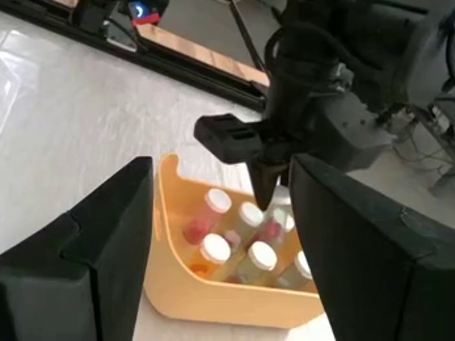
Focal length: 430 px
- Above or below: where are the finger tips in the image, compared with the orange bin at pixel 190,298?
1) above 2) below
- 1
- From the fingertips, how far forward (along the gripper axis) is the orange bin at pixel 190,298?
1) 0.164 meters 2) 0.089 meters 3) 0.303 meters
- 1
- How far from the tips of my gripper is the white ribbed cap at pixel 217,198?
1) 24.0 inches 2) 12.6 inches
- 2
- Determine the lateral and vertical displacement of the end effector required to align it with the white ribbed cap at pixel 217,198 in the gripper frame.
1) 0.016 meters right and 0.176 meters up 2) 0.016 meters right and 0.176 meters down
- 2
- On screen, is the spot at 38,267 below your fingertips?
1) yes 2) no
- 1
